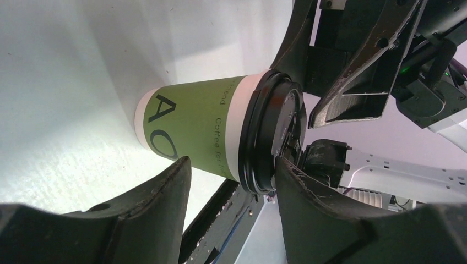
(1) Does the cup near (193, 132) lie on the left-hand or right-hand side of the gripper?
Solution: Left
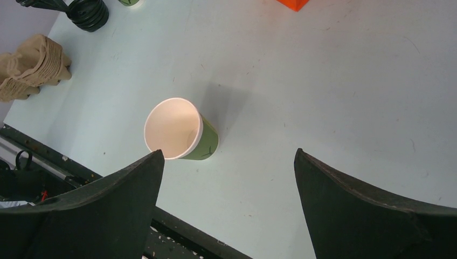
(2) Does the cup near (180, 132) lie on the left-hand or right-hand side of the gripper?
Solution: Left
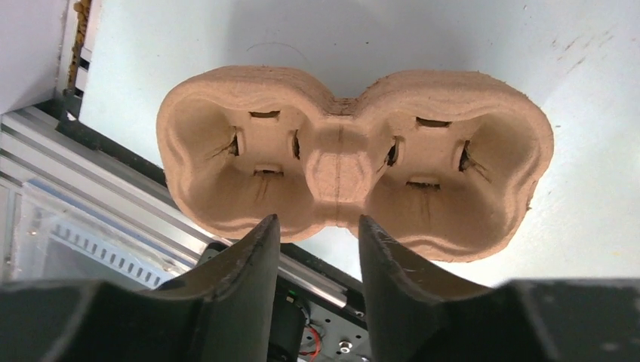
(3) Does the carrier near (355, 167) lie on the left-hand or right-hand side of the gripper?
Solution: Right
